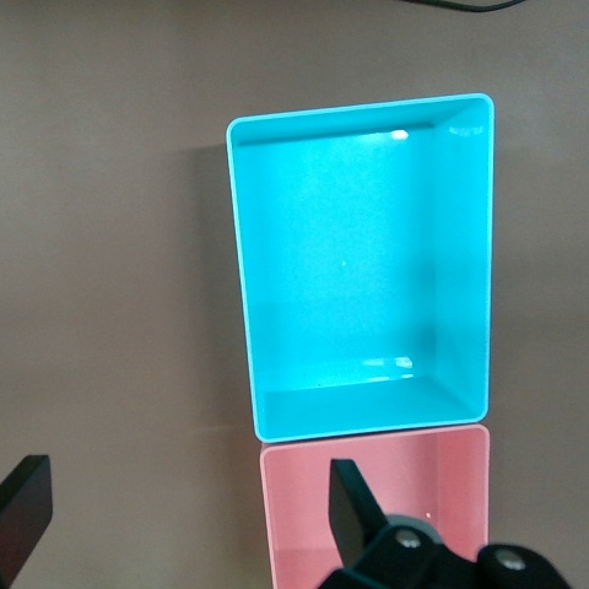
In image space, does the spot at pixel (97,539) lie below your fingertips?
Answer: Yes.
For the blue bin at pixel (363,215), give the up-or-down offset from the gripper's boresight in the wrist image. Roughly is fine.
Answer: It's 4 inches up.
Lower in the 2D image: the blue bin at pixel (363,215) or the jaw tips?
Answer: The jaw tips are lower in the 2D image.
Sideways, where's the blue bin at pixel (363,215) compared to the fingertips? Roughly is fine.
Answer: From here, 7 inches right.
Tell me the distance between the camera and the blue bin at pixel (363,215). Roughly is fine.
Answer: I'd estimate 21 inches.
